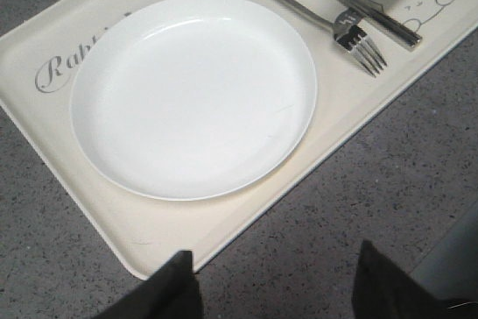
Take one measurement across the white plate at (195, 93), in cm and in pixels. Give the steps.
Real size ≈ 18.3 cm
Edges: (71, 121), (315, 72)
Size in the image = sqrt((315 - 71)^2 + (121 - 72)^2) = 249 px
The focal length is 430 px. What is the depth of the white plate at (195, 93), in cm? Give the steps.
Depth = focal length * real size / size in the image = 430 * 18.3 / 249 = 31.6 cm
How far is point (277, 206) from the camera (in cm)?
30.1
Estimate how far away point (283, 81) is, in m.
0.338
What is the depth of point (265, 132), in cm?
32.1
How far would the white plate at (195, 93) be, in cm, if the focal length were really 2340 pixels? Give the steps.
Depth = focal length * real size / size in the image = 2340 * 18.3 / 249 = 172.0 cm
